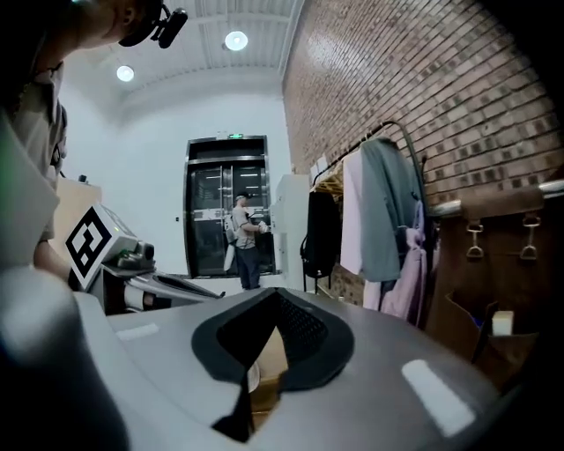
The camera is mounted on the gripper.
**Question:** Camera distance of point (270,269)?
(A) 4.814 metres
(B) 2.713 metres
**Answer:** (B)

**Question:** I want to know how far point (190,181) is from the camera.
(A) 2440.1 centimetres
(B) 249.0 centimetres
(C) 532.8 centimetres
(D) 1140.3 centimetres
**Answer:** (B)

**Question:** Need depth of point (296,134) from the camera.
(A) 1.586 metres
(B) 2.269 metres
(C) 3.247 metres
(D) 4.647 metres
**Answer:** (B)

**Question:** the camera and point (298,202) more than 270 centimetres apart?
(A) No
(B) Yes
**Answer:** (A)

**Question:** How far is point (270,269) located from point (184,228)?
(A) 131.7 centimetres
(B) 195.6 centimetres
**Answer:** (B)

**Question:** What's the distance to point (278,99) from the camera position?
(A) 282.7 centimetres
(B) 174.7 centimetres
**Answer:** (A)

